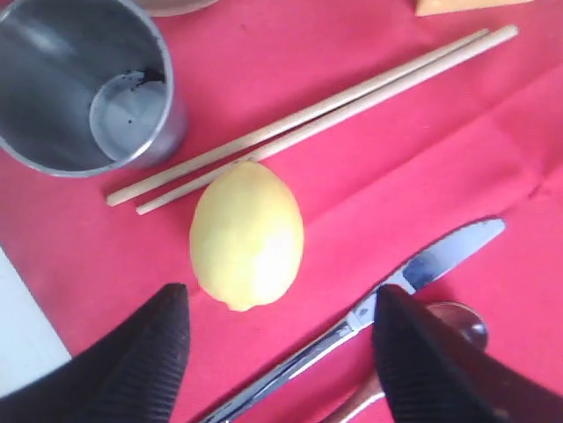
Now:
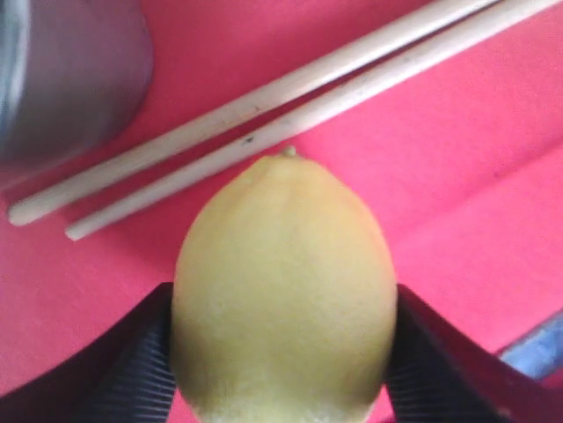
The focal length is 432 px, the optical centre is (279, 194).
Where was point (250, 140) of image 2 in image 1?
[236, 162]
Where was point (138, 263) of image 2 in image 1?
[173, 229]
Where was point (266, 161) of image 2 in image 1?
[243, 164]
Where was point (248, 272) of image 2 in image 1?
[233, 203]
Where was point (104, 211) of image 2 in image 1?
[157, 198]
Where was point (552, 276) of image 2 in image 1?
[397, 237]
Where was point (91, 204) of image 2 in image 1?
[150, 195]
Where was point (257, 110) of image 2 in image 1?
[240, 147]
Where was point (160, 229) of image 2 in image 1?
[186, 209]
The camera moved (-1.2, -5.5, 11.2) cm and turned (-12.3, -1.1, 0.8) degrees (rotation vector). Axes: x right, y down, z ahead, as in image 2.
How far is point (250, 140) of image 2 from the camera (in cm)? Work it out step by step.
In image 1: (236, 162)
Lens distortion: small
With the camera's turn undone = (236, 162) rotated by (12.3, 1.1, -0.8) degrees = (242, 66)
Disparity in y = 66 - 140 = -74 px
Pixels from centre = 66 - 194 = -128 px
Depth = (focal length · move down - pixels from centre · move ahead) / disparity = (432 · (-5.5) - (-128) · 11.2) / (-74) = (-2376 - (-1433.6)) / (-74) = -942.4 / (-74) = 12.7 cm
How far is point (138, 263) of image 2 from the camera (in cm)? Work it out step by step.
In image 1: (173, 229)
Lens distortion: small
With the camera's turn undone = (173, 229) rotated by (12.3, 1.1, -0.8) degrees = (181, 137)
Disparity in y = 137 - 263 = -126 px
Pixels from centre = 137 - 194 = -57 px
Depth = (focal length · move down - pixels from centre · move ahead) / disparity = (432 · (-5.5) - (-57) · 11.2) / (-126) = (-2376 - (-638.4)) / (-126) = -1737.6 / (-126) = 13.8 cm
